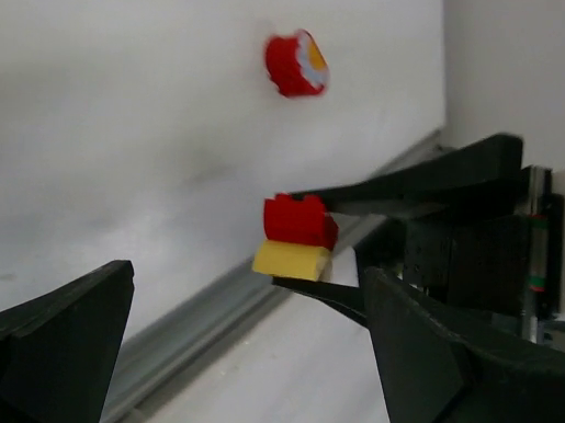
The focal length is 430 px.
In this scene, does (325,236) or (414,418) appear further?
(325,236)

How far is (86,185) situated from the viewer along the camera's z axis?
0.270m

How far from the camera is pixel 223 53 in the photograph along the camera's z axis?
1.148 ft

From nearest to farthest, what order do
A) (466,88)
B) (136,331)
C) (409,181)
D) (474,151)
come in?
(474,151), (409,181), (136,331), (466,88)

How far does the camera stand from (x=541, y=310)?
170 millimetres

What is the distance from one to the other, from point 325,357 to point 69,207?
1.215 feet

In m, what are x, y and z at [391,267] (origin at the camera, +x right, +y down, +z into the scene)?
(0.146, 0.077, 0.588)

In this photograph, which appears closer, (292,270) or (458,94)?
(292,270)

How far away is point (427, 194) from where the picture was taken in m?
0.202

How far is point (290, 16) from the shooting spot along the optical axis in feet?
1.346

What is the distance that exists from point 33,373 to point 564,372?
0.299ft

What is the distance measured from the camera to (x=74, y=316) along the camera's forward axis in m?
0.102

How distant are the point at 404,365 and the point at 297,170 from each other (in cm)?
34.9

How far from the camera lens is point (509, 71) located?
2.340ft

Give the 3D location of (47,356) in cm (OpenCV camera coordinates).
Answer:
(-5.1, 3.1, 8.9)

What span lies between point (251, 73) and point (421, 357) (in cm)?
32.6

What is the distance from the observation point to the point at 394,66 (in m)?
0.587

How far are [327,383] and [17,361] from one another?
50.9cm

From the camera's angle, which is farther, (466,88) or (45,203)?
(466,88)

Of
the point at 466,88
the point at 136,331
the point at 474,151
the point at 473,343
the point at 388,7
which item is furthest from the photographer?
the point at 466,88

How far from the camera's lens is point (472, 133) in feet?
2.569

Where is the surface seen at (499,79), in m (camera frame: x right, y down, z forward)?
(0.356, -0.217, 0.726)

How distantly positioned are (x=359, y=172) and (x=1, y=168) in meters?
0.402
